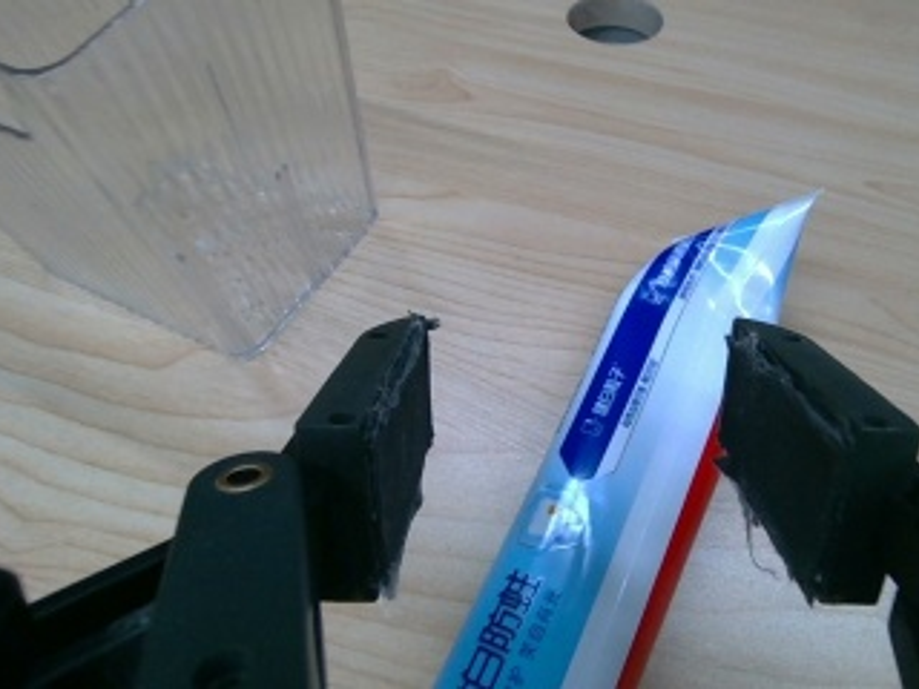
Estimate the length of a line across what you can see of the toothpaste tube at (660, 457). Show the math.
Actual size ≈ 3.8 cm
Edge pixels: (567, 413), (712, 482)
Apparent size = √((712 - 567)² + (482 - 413)²) = 161 px
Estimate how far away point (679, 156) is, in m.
0.26
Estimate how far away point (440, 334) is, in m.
0.21
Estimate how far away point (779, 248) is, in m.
0.17
